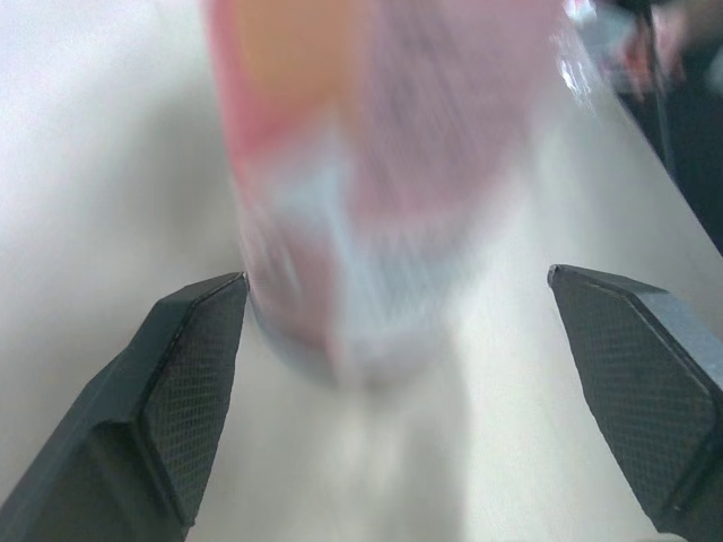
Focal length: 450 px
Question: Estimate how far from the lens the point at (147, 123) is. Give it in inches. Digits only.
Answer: 6

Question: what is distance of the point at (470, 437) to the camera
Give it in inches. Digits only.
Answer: 5

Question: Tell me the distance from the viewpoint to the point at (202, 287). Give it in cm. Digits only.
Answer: 8

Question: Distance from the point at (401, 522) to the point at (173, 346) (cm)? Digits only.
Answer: 7

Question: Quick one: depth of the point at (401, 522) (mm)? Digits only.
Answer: 100

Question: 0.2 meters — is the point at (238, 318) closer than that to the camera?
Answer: Yes.

